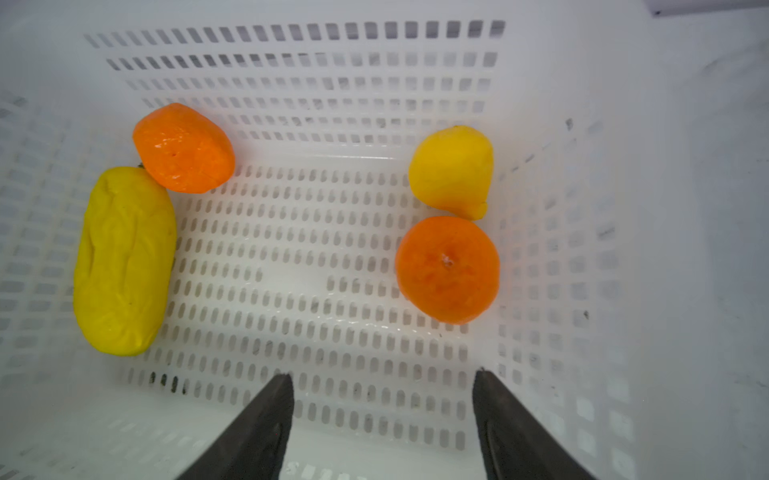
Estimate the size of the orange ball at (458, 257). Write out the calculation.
Actual span: about 5.4 cm
Edges: (415, 305), (482, 231)
Apparent span = sqrt((482 - 415)^2 + (305 - 231)^2) = 100 px
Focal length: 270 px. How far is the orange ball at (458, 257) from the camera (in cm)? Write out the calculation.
Distance = focal length * actual span / apparent span = 270 * 5.4 / 100 = 14.6 cm
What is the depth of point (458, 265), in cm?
14.3
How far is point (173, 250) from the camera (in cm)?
20.2
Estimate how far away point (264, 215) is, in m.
0.22
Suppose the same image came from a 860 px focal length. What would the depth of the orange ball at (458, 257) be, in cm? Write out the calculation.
Distance = focal length * actual span / apparent span = 860 * 5.4 / 100 = 46.4 cm
